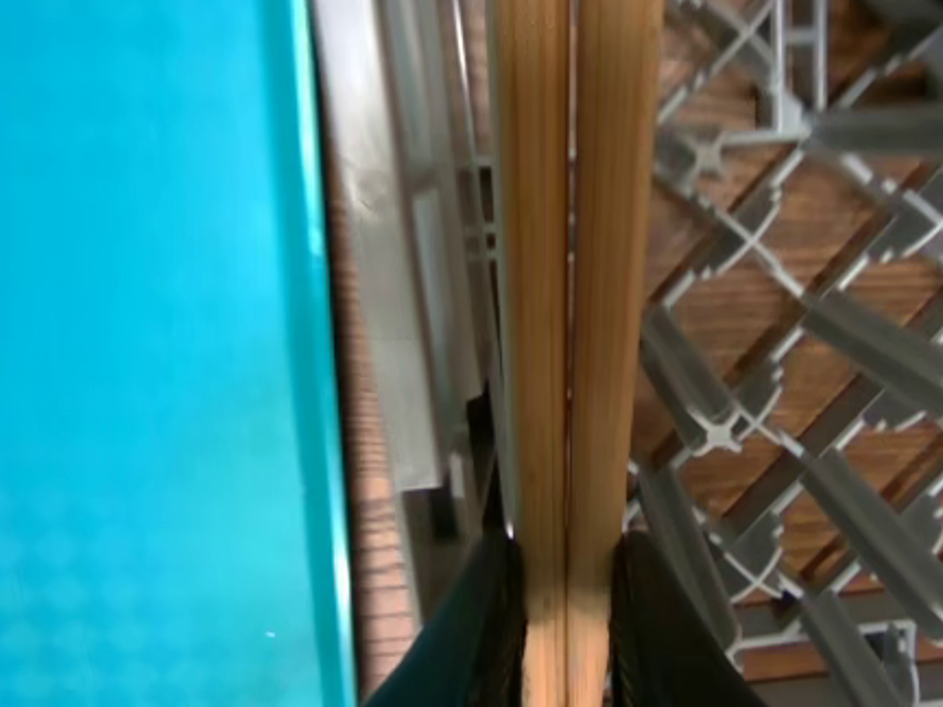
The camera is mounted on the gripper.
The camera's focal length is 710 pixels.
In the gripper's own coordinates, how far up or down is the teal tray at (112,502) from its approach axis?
The up/down offset of the teal tray at (112,502) from the tool axis, in the gripper's frame, is 8.2 cm down.

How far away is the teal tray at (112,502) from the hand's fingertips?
The straight-line distance between the gripper tips and the teal tray is 20.2 cm.

